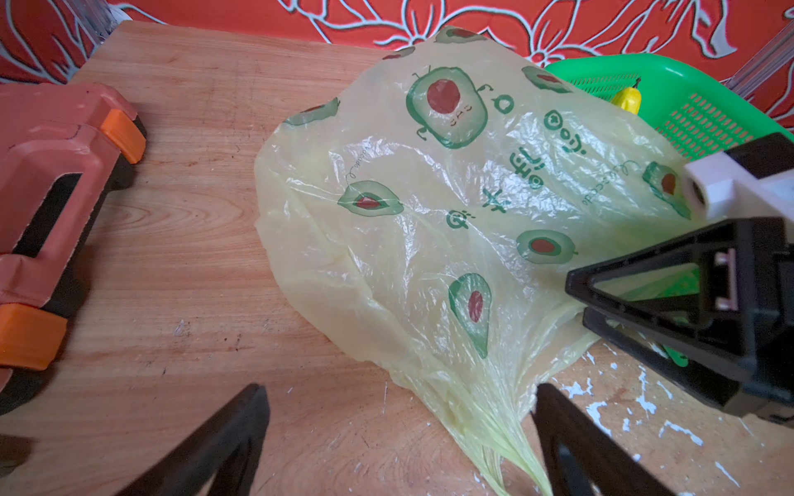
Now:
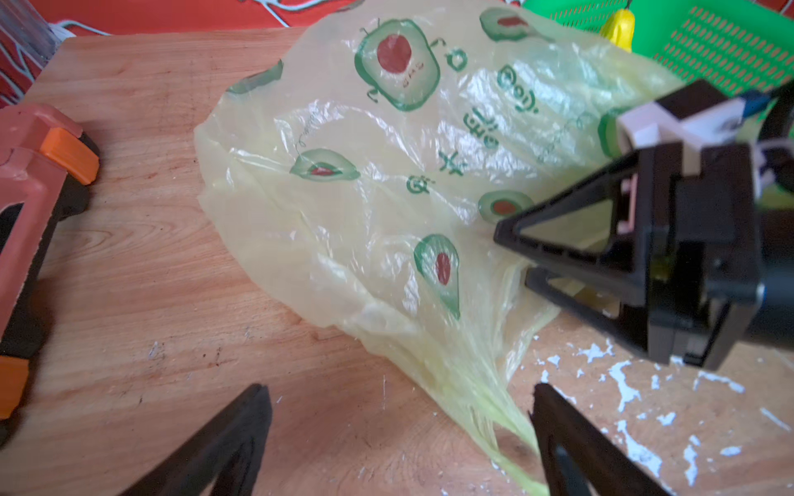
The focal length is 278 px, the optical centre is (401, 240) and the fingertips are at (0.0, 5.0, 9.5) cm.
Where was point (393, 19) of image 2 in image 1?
[442, 67]
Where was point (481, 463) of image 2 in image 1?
[465, 474]
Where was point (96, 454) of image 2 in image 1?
[119, 414]
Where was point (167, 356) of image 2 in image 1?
[192, 335]
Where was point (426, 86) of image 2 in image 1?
[473, 126]
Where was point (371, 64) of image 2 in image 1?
[421, 104]
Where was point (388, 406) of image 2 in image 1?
[387, 411]
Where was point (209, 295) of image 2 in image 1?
[235, 284]
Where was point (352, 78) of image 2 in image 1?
[403, 117]
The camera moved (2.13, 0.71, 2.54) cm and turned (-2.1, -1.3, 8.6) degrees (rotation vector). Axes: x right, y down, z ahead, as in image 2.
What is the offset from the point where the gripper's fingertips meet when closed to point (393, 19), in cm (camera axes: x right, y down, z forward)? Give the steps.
Match in image 1: (442, 67)
Lens distortion: small
With the camera's turn undone = (442, 67) rotated by (2.1, 1.3, -8.6) degrees = (422, 47)
Shift in x = 422 - 393 = 29 px
Pixels from centre = 422 - 401 = 21 px
Depth = (focal length * move right - pixels from centre * move ahead) / shift = (278 * 2.13 - 21 * 2.54) / 29 = (592.14 - 53.34) / 29 = 538.8 / 29 = 18.6 cm
Right of the camera: about -0.6 cm
Down from the camera: about -13.8 cm
Offset = (right, down, depth) - fingertips = (-0.6, -13.8, 18.6) - (0.0, 5.0, 9.5) = (-0.6, -18.8, 9.1) cm
Between the fingers? no
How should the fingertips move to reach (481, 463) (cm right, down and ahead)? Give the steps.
Match in image 1: (465, 474)
Lens distortion: small, but non-square pixels can throw off triangulation
Estimated depth: about 18.2 cm
Right of the camera: about 5.2 cm
Down from the camera: about 13.7 cm
Offset = (right, down, depth) - fingertips = (5.2, 13.7, 18.2) - (0.0, 5.0, 9.5) = (5.2, 8.7, 8.7) cm
Between the fingers? no
